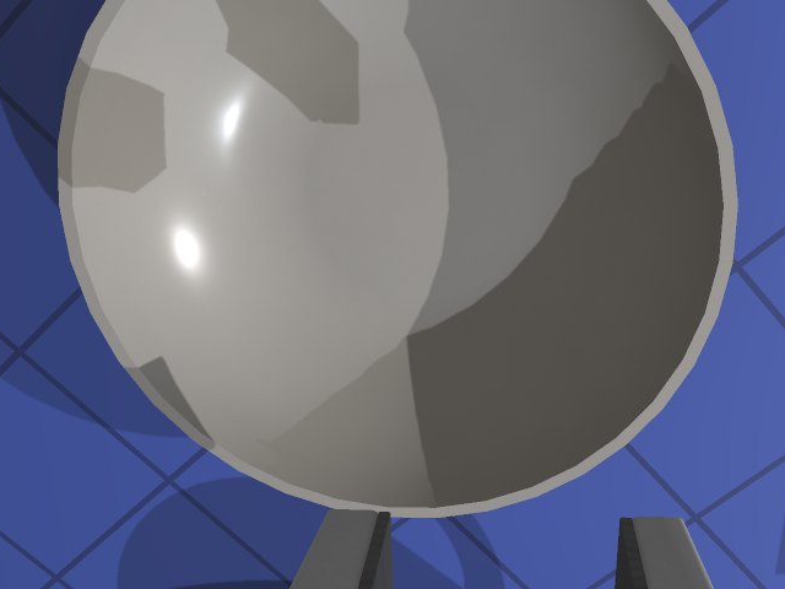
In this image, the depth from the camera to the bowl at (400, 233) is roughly 8.6 inches.
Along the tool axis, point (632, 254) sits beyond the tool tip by 3.0 inches.
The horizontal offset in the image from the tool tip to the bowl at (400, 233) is 1.1 inches left.
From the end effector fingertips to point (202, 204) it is 4.7 inches.
